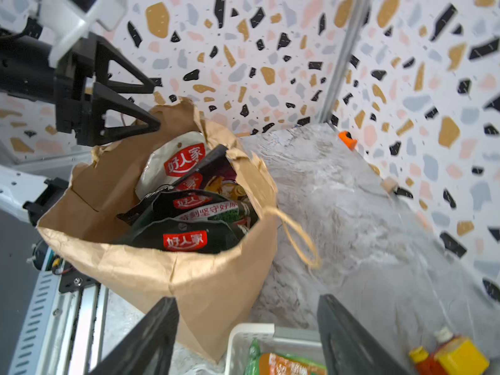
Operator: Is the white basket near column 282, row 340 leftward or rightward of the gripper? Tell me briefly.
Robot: right
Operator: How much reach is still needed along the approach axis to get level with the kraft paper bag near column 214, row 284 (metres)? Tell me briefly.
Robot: I'd say 0.057 m.
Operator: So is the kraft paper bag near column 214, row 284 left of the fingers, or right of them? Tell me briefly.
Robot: Going by the photo, left.
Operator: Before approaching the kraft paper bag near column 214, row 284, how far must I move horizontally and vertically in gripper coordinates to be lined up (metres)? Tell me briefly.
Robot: The gripper should go 0.029 m left and 0.056 m down.
